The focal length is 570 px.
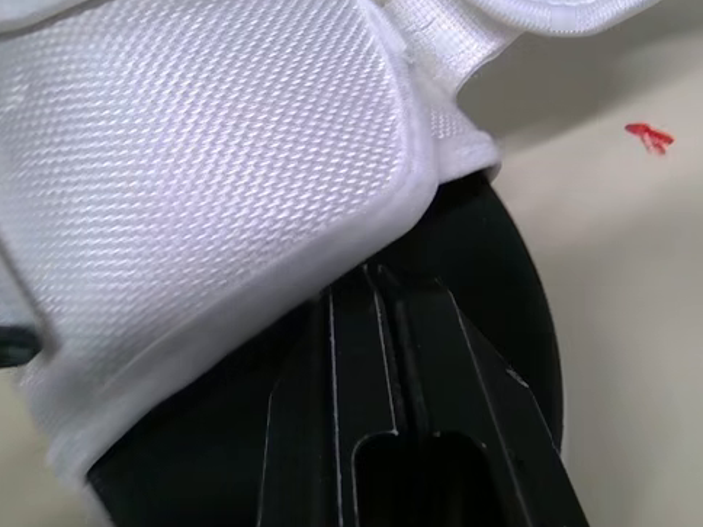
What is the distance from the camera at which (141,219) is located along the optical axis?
0.08 meters

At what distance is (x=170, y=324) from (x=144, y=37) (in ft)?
0.14

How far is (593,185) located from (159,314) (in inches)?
4.39

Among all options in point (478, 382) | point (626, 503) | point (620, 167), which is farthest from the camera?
point (620, 167)

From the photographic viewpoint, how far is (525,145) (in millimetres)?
150

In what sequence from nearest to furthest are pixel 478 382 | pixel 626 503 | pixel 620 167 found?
pixel 478 382 → pixel 626 503 → pixel 620 167

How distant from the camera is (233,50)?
0.08 metres

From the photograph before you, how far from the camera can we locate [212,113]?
78mm

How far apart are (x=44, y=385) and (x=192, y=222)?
0.105ft

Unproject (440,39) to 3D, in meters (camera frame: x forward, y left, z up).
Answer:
(0.104, -0.016, 0.040)

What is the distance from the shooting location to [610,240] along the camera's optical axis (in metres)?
0.13

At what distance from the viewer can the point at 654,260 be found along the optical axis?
0.13m

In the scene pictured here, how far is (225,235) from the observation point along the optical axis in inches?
2.94

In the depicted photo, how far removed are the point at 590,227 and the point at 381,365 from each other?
0.09 m

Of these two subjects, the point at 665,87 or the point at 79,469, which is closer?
the point at 79,469

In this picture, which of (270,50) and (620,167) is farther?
(620,167)

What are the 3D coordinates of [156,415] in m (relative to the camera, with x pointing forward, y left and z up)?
(0.084, 0.029, -0.023)

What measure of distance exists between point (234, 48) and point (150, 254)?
3.2 centimetres

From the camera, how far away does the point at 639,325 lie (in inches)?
4.60

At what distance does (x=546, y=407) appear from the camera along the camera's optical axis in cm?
9.5

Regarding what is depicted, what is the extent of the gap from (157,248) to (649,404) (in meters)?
0.09

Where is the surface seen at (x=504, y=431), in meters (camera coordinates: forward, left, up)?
(0.062, -0.016, -0.018)

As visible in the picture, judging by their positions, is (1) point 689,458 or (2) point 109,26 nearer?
(2) point 109,26
